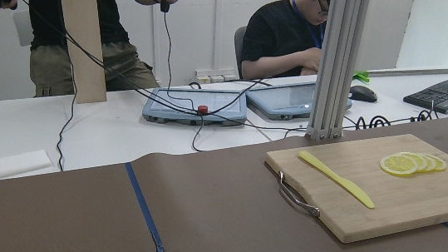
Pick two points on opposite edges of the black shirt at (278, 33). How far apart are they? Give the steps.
Physical size ≈ 23.7 cm
Opposite edges: (271, 3), (283, 54)
Size in pixels = sqrt((283 - 271)^2 + (54 - 3)^2) = 52 px
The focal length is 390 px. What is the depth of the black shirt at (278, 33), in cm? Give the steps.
Depth = focal length * physical size / size in pixels = 390 * 23.7 / 52 = 177.8 cm
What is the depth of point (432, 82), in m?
1.504
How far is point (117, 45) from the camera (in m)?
1.542
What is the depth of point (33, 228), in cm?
51.6
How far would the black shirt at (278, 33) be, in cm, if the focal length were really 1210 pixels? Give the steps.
Depth = focal length * physical size / size in pixels = 1210 * 23.7 / 52 = 551.5 cm
